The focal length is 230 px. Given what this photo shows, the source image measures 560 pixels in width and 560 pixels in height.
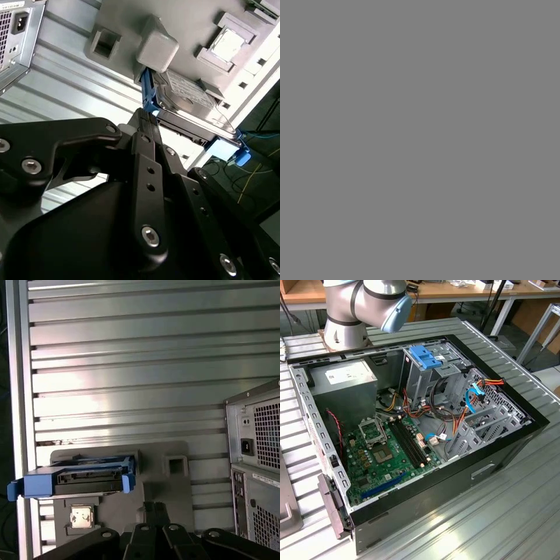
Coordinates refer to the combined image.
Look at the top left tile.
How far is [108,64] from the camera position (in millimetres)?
338

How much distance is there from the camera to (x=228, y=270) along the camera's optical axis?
66 millimetres

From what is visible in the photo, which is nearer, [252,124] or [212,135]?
[212,135]

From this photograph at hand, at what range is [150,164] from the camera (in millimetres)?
101

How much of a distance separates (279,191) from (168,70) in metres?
1.713

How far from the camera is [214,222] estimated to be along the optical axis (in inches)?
3.29

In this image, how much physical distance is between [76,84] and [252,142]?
1.304 meters

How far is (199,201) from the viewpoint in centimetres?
9.1

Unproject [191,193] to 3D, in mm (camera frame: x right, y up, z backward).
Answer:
(21, -22, -95)

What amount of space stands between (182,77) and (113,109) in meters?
0.124

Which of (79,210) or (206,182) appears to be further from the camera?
(206,182)

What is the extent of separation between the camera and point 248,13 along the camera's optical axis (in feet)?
0.988

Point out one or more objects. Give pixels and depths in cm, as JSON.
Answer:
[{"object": "blue-railed disk", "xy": [189, 98], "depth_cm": 26.0}, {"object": "grey stand", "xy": [186, 23], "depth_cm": 30.8}]

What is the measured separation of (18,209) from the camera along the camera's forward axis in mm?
67

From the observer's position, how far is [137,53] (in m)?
0.200

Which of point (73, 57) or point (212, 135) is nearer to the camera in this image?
point (212, 135)

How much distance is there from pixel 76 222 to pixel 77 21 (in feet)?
1.028

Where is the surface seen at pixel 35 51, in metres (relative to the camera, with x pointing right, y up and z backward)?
(-0.154, 0.130, -0.329)
